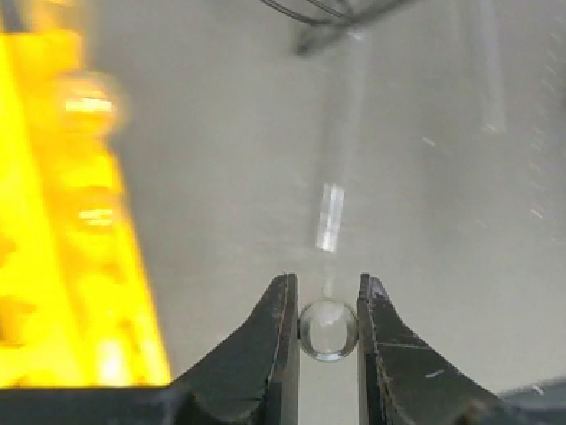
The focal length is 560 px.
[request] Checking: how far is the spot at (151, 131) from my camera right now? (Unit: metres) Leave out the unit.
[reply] 0.329
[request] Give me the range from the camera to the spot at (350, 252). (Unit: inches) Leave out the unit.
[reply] 14.5
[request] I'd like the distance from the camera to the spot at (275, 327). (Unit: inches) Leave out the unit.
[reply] 4.1
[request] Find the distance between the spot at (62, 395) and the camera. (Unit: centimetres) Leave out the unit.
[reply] 3.6
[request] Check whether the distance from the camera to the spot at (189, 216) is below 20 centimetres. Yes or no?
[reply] No.
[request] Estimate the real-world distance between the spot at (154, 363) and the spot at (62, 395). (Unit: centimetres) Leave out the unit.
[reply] 29.2
